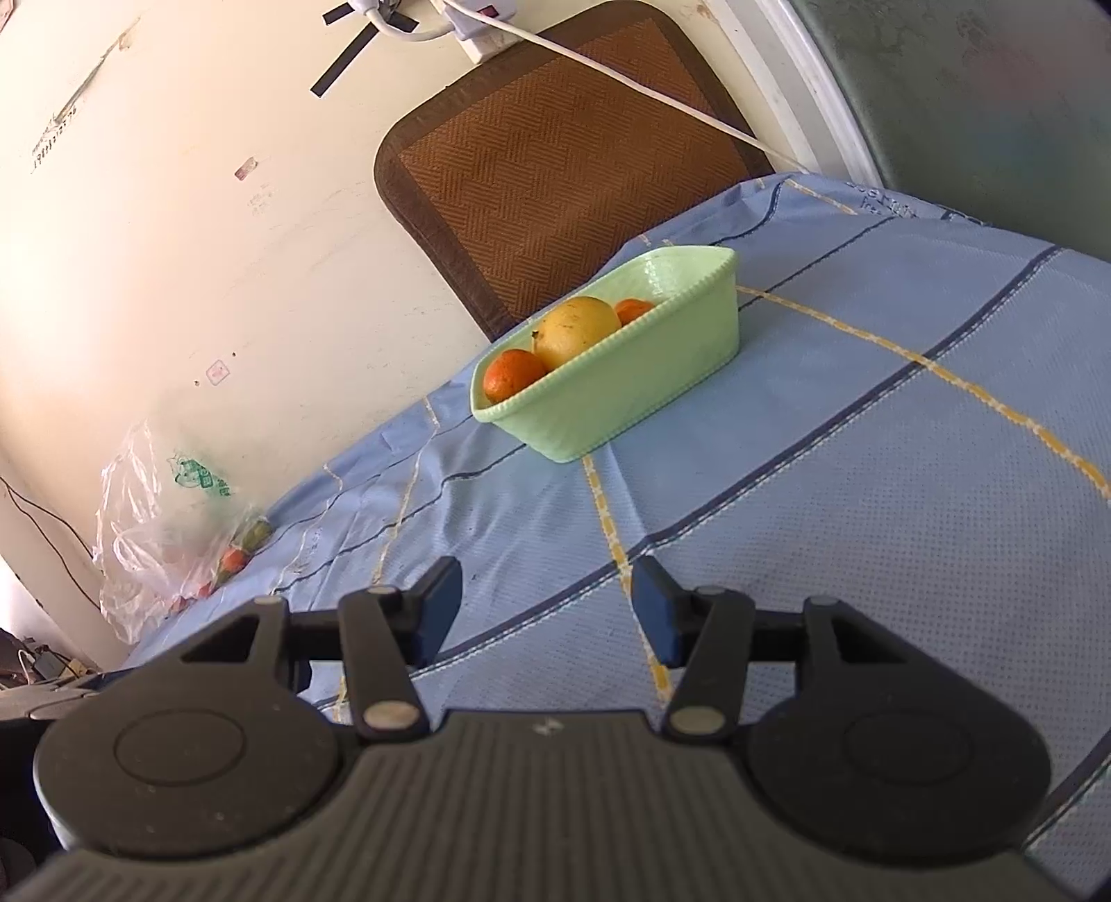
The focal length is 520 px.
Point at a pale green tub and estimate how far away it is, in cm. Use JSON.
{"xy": [665, 352], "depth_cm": 26.2}
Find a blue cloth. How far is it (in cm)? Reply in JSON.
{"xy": [827, 465], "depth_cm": 17.5}
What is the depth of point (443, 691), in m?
0.20
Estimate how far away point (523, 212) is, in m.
0.51
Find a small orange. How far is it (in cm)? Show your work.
Position in the image: (514, 368)
Endpoints: (483, 389), (537, 356)
Span in pixels = sqrt((537 - 483)**2 + (389 - 356)**2) = 63 px
Actual span ~ 3.9 cm
Depth = focal length * actual span / span in pixels = 520 * 3.9 / 63 = 32.2 cm
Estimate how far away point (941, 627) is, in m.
0.10
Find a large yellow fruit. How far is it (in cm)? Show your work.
Position in the image: (584, 320)
Endpoints: (533, 352), (609, 304)
Span in pixels = sqrt((609 - 533)**2 + (352 - 304)**2) = 90 px
Actual span ~ 5.7 cm
Depth = focal length * actual span / span in pixels = 520 * 5.7 / 90 = 32.9 cm
